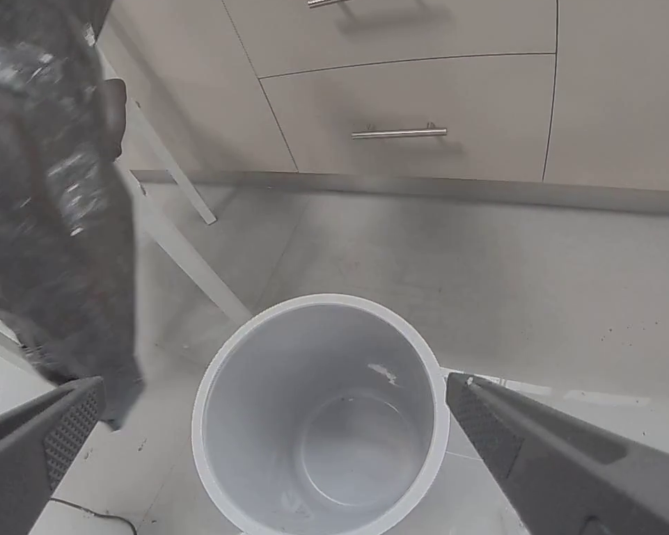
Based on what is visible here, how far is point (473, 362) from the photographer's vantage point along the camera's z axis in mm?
542

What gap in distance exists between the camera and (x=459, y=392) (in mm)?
96

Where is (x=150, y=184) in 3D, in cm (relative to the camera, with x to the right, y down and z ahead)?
(-60.6, -26.3, 107.1)

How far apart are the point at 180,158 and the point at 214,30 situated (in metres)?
0.407

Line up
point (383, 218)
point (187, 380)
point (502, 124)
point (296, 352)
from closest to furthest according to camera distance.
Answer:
point (296, 352) < point (502, 124) < point (187, 380) < point (383, 218)

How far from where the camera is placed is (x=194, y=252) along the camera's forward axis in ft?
1.532

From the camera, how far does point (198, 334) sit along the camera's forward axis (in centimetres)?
68.5

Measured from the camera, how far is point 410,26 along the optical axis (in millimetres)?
402

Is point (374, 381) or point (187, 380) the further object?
point (187, 380)

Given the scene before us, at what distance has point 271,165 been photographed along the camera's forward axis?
28.65 inches

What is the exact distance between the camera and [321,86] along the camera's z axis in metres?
0.525

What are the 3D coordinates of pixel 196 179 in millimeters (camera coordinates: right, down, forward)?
(-398, -251, 972)

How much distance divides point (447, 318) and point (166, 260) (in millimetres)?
650

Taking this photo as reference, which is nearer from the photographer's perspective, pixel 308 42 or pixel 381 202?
pixel 308 42

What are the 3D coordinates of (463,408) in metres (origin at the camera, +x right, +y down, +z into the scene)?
(0.035, 0.037, 0.094)

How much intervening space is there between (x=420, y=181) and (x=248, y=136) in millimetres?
359

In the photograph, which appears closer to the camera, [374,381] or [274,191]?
[374,381]

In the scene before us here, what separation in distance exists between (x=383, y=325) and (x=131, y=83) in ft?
2.344

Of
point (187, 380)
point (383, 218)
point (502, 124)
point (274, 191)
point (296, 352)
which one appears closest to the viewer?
point (296, 352)

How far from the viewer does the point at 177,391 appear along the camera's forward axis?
2.039 feet

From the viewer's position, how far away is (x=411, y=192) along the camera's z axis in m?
0.756

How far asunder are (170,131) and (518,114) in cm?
70.8

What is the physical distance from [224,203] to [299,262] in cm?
32.1
